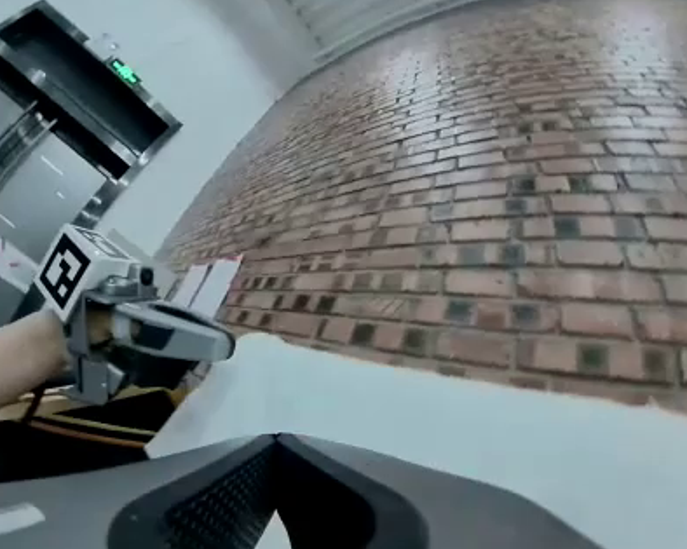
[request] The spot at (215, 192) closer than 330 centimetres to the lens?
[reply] Yes
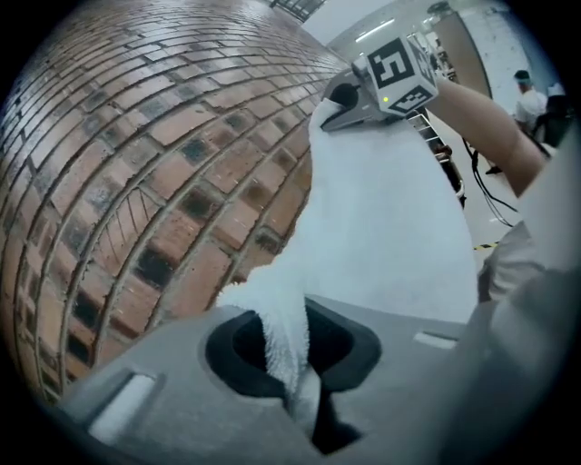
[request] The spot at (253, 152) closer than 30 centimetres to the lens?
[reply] Yes
